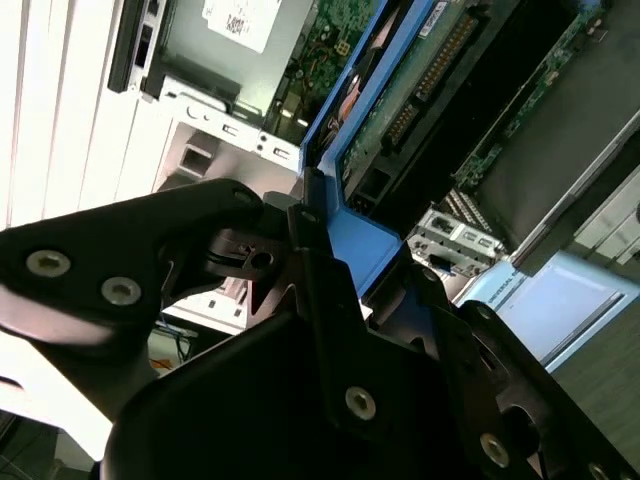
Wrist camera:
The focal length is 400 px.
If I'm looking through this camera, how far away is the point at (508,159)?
roughly 42.3 cm
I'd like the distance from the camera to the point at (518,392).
roughly 10.2 cm
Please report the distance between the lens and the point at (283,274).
roughly 10.2 cm
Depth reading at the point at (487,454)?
roughly 6.8 cm
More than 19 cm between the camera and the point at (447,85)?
no
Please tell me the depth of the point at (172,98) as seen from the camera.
roughly 25.9 cm
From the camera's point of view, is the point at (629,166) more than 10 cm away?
yes
